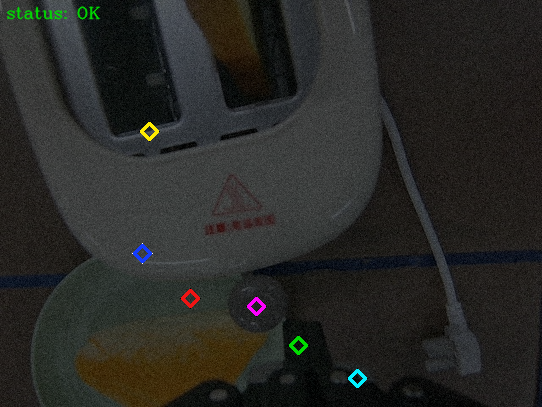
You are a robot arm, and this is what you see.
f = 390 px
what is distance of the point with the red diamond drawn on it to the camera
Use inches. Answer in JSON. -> {"result_in": 11.8}
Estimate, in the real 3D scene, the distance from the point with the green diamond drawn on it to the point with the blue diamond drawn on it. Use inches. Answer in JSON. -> {"result_in": 2.6}
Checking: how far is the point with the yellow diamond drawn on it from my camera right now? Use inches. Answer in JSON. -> {"result_in": 5.6}
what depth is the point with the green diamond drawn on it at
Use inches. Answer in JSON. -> {"result_in": 5.3}
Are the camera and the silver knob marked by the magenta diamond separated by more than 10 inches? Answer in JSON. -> {"result": false}
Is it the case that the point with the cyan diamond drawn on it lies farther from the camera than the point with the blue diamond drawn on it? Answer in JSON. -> {"result": false}
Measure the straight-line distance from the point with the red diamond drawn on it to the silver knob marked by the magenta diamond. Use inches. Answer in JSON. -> {"result_in": 6.1}
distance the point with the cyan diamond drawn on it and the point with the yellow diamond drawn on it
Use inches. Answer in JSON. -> {"result_in": 4.2}
